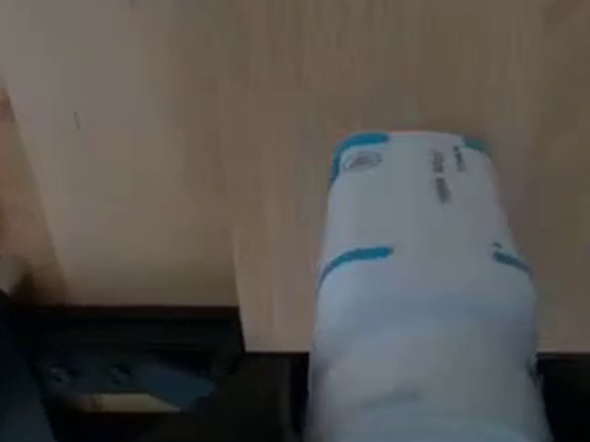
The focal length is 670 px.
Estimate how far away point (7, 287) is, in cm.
21.8
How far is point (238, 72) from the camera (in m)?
0.144
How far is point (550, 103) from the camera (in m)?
0.147
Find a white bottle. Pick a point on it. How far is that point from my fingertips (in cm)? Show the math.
Where the fingertips would meet: at (426, 390), depth: about 11.0 cm
White bottle: at (418, 410), depth: about 8.8 cm
Ahead = object depth - fingertip depth = 8.8 - 11.0 = -2.2 cm
Right of the fingertips: about -0.3 cm
Down from the fingertips: about -0.1 cm
Total distance = sqrt(ahead^2 + right^2 + down^2) = sqrt((-2.2)^2 + (-0.3)^2 + (-0.1)^2) = 2.2 cm
